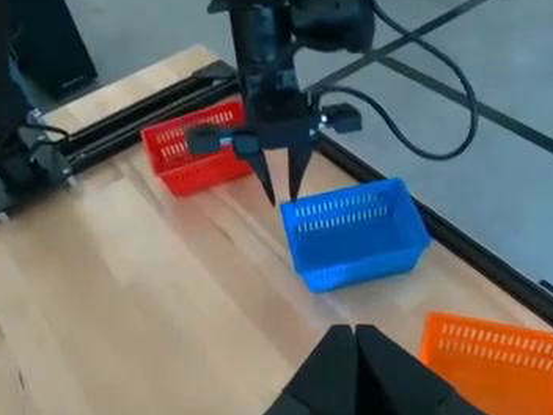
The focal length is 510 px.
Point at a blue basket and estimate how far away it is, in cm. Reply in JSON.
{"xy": [360, 239], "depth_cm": 64.9}
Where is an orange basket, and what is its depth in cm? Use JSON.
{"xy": [520, 371], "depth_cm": 52.9}
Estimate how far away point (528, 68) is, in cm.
214.7
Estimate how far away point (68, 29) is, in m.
2.144
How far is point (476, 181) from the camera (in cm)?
177.6
